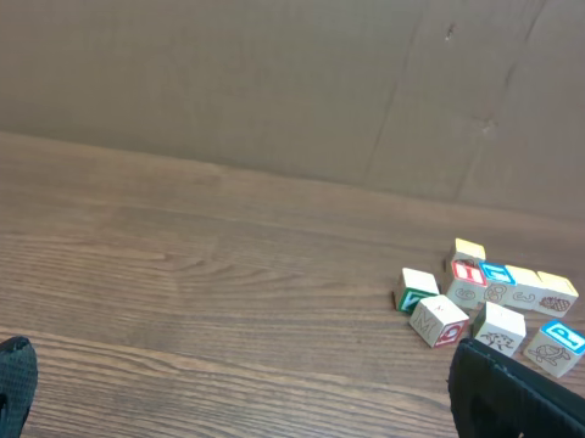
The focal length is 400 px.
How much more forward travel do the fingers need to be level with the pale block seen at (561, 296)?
0.246m

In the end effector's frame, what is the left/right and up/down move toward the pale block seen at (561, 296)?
right by 0.322m, down by 0.167m

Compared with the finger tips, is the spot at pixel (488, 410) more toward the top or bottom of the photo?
bottom

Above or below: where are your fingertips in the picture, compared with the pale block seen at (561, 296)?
below

